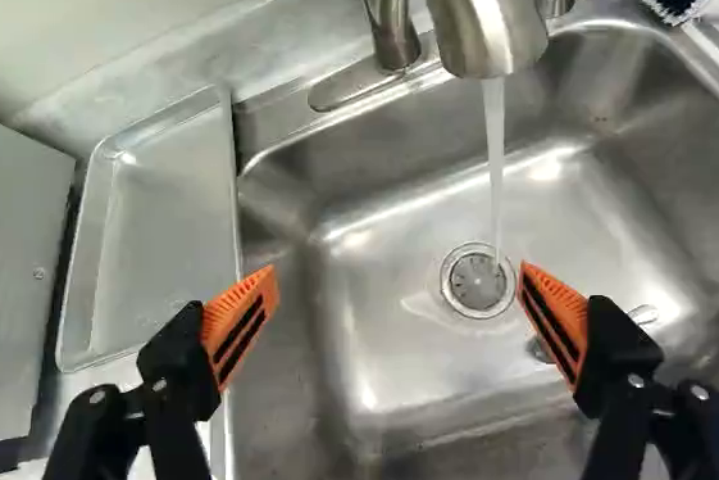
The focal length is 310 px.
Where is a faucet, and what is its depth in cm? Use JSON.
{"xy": [491, 32], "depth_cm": 13.8}
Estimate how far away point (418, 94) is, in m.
0.382
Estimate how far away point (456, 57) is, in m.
0.147
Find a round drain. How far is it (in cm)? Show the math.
Location: (477, 286)
Edge pixels: (478, 243), (478, 318)
Apparent size = 318 - 243 = 75 px
True size ~ 11.5 cm
Depth = focal length * true size / apparent size = 310 * 11.5 / 75 = 47.5 cm
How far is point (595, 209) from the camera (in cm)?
46.4
